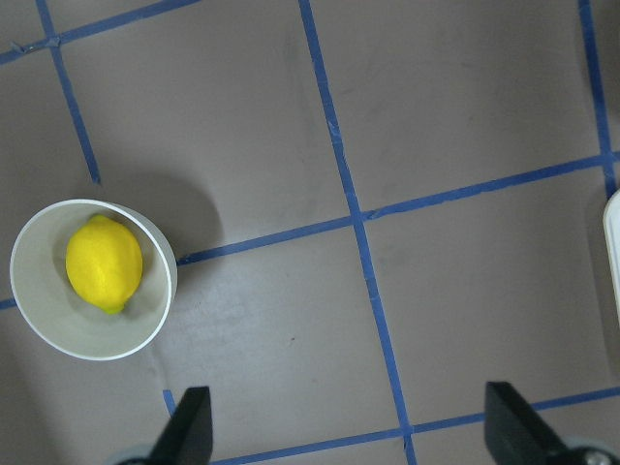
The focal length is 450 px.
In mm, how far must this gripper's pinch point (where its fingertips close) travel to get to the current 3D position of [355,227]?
290

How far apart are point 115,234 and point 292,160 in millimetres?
179

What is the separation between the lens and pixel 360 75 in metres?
0.413

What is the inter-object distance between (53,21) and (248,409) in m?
0.435

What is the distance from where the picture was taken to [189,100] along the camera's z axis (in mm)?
429

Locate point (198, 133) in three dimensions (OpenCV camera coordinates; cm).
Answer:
(-11.0, -9.6, 43.5)

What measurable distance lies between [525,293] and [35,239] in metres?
0.467

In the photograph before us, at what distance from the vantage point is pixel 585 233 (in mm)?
428

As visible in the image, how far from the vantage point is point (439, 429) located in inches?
18.87

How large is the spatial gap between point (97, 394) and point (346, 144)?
1.267ft

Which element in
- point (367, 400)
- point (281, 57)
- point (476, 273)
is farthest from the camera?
point (367, 400)

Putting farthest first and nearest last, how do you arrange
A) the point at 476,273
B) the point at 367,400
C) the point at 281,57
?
the point at 367,400 > the point at 476,273 > the point at 281,57

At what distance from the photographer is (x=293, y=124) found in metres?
0.427

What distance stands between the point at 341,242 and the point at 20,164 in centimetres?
33.4

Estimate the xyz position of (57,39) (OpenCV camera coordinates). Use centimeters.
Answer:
(-24.3, -18.4, 42.7)

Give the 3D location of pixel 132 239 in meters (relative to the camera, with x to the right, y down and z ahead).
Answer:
(-0.173, 0.007, 0.435)

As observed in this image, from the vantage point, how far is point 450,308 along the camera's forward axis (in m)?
0.451

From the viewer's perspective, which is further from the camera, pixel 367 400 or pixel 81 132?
pixel 367 400

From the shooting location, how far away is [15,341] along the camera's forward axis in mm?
497

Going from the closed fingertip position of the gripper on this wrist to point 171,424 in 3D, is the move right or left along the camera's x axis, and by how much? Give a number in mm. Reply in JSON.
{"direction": "left", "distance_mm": 49}

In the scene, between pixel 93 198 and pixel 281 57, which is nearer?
pixel 281 57

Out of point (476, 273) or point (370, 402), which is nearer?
point (476, 273)

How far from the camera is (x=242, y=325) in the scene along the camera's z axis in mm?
471

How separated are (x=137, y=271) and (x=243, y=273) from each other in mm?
102

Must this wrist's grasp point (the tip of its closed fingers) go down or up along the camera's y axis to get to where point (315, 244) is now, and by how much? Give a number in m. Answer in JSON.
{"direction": "up", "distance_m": 0.046}

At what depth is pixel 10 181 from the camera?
46.0 cm

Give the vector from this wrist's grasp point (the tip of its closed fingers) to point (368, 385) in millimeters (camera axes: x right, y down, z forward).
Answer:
(48, 103, 314)
